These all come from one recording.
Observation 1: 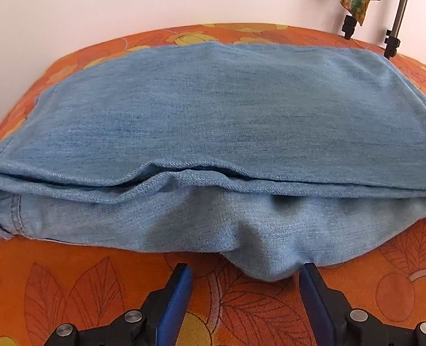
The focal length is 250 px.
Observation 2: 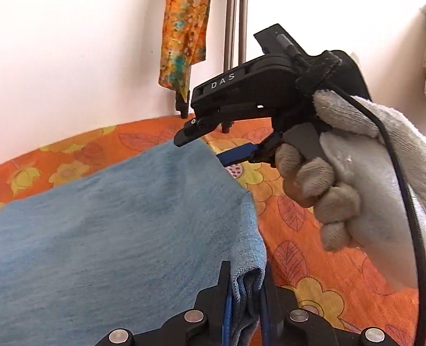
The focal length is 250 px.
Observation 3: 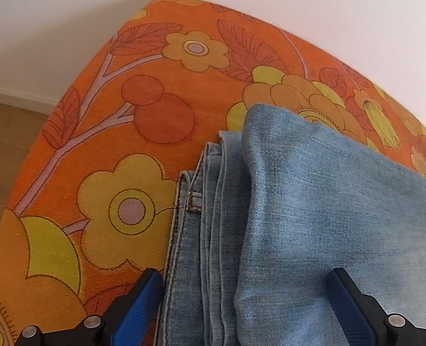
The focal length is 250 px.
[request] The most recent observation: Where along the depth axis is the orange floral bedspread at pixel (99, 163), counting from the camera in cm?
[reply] 13.5
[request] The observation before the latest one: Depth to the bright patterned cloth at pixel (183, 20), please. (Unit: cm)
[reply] 31.2
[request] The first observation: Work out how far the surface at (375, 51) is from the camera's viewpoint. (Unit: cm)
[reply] 36.2
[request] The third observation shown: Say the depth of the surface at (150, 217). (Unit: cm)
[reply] 12.9
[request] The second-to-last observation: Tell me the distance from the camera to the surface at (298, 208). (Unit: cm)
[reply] 25.7
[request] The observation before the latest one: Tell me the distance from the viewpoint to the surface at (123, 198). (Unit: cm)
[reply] 23.8
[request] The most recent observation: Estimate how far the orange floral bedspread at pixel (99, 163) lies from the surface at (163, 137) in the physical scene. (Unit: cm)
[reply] 4.4
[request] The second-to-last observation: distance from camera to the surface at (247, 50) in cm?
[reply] 41.1
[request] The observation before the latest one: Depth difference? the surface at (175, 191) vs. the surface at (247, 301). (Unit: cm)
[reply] 14.5
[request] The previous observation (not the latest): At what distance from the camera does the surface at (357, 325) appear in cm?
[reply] 14.6
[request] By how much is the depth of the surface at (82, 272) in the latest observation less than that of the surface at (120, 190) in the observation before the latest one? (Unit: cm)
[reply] 13.8
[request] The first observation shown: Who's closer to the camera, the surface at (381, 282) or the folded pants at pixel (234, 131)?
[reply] surface at (381, 282)
